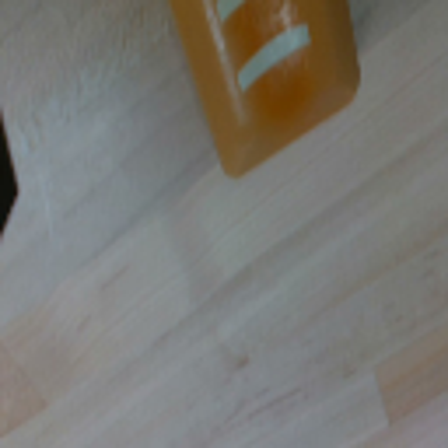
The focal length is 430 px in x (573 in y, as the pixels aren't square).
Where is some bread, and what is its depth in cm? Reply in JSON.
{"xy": [267, 75], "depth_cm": 12.3}
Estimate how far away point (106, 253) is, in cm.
16.6
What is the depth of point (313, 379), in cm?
20.3
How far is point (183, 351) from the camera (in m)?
0.189
